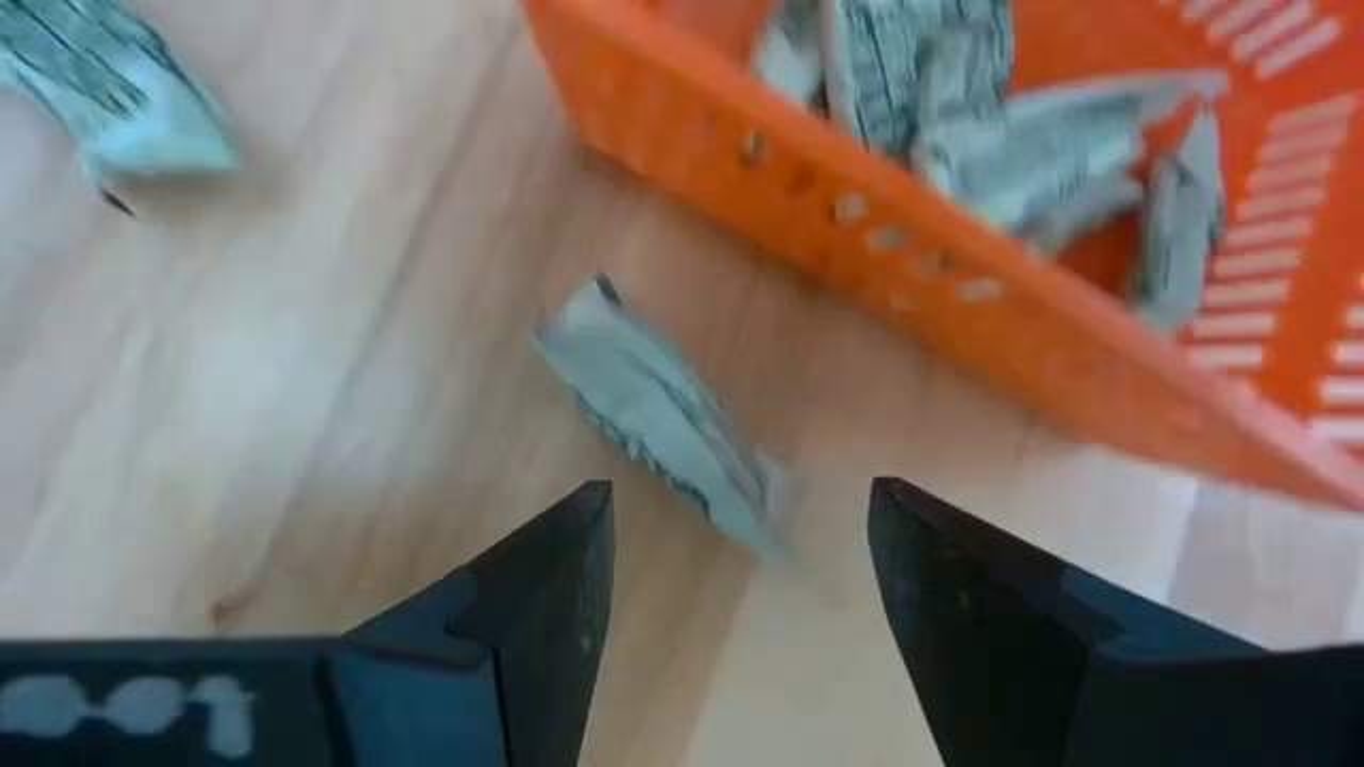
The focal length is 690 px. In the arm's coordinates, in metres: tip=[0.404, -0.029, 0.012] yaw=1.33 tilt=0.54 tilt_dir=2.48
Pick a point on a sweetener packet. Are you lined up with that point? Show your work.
Sweetener packet: at (646, 401)
Going straight down, the gripper lands at: (728, 508)
Gap right in the picture ≈ -0.015 m
Gap up in the picture ≈ 0.018 m
Picture right, in the arm's axes = (cos(yaw), sin(yaw)) = (cos(1.33), sin(1.33)) = (0.238, 0.971)
Picture up, in the arm's axes = (-sin(yaw), cos(yaw)) = (-0.971, 0.238)
Move = gap right · picture right + gap up · picture up = -0.015 · (0.238, 0.971) + 0.018 · (-0.971, 0.238) = (-0.021, -0.010) m
Goal = tip + move = (0.404, -0.029) + (-0.021, -0.010) = (0.383, -0.039) m
Distance to move = √((-0.021)² + (-0.010)²) = 0.023 m
Lined up (within 0.02 m)? 0.023 ≥ 0.02, so no
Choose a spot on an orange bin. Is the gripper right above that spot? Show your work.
Orange bin: at (1228, 401)
Going straight down, the gripper lands at: (728, 508)
Gap right in the picture ≈ 0.045 m
Gap up in the picture ≈ 0.013 m
Picture right, in the arm's axes = (cos(yaw), sin(yaw)) = (cos(1.33), sin(1.33)) = (0.238, 0.971)
Picture up, in the arm's axes = (-sin(yaw), cos(yaw)) = (-0.971, 0.238)
Move = gap right · picture right + gap up · picture up = 0.045 · (0.238, 0.971) + 0.013 · (-0.971, 0.238) = (-0.002, 0.047) m
Goal = tip + move = (0.404, -0.029) + (-0.002, 0.047) = (0.402, 0.018) m
Distance to move = √((-0.002)² + 0.047²) = 0.047 m
Lined up (within 0.02 m)? 0.047 ≥ 0.02, so no
